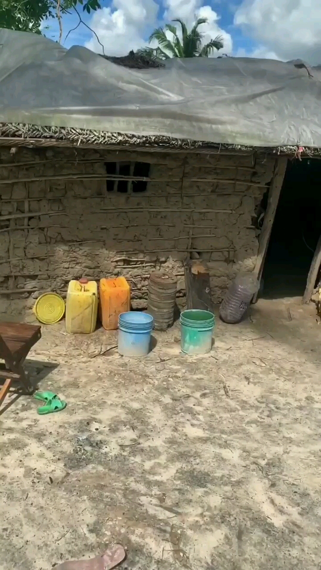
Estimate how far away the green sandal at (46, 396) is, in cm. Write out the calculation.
Edge pixels: (33, 396), (56, 396)
Real span ~ 22.0 cm
Span in the image = 56 - 33 = 23 px
Focal length ~ 470 px
Depth = focal length * real span / span in the image = 470 * 22.0 / 23 = 449.6 cm
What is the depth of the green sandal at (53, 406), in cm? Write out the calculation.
Edge pixels: (38, 414), (64, 401)
Real span ~ 26.9 cm
Span in the image = sqrt((64 - 38)**2 + (414 - 401)**2) = 29 px
Depth = focal length * real span / span in the image = 470 * 26.9 / 29 = 436.0 cm
